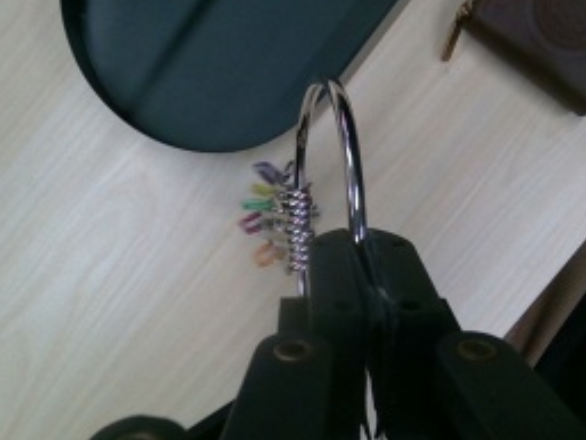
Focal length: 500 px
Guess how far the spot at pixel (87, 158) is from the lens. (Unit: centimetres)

Looks like 30.0 cm.

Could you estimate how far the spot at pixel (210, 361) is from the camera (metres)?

The camera is 0.319 m from the spot at pixel (210, 361).

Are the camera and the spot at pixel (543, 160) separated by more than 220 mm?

yes

